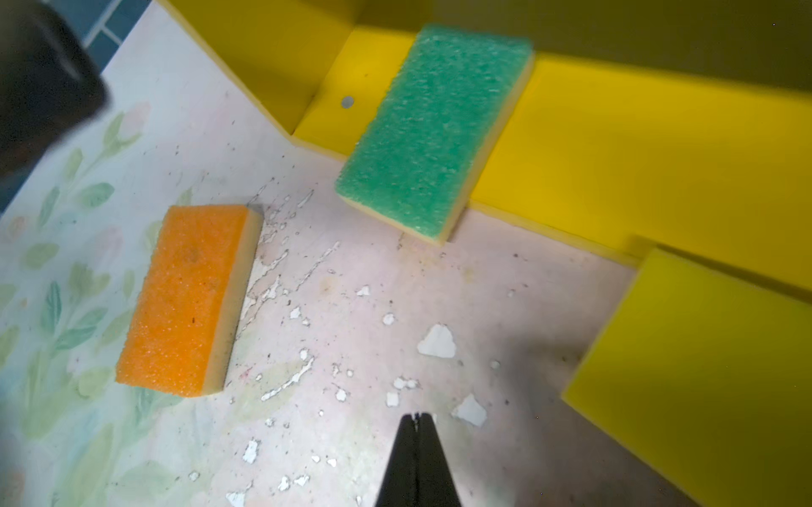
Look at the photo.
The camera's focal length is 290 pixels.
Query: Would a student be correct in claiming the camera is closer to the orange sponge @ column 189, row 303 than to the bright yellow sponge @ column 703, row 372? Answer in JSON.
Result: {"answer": "no"}
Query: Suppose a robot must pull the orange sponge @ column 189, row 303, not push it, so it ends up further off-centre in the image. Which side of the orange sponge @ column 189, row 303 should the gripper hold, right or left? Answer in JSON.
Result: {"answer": "left"}
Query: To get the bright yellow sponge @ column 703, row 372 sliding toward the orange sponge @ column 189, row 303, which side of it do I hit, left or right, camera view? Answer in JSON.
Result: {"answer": "right"}
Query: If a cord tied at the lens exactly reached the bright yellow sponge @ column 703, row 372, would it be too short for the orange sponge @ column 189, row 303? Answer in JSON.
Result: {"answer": "yes"}
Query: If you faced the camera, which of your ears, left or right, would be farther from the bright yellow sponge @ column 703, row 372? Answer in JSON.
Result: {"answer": "right"}
